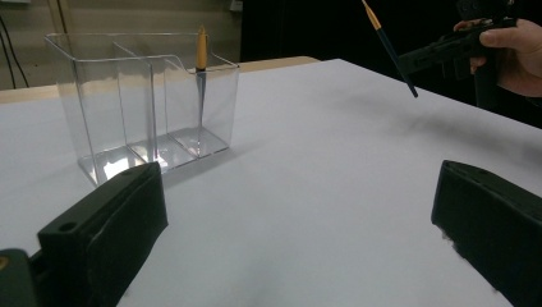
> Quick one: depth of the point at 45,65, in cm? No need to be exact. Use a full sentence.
The range from the camera to the point at 45,65 is 115cm.
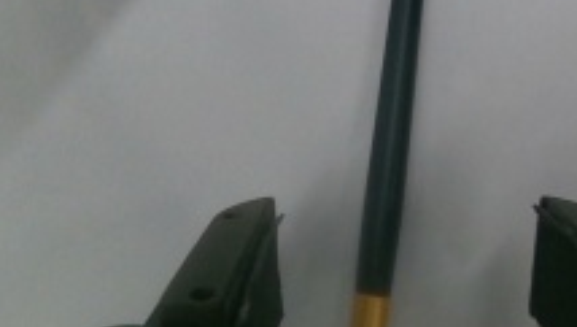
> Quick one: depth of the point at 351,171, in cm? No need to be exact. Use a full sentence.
The range from the camera to the point at 351,171 is 13cm.
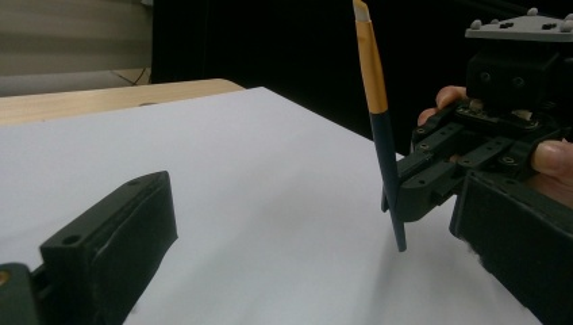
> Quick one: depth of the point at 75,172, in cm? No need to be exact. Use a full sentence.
The range from the camera to the point at 75,172 is 25cm.
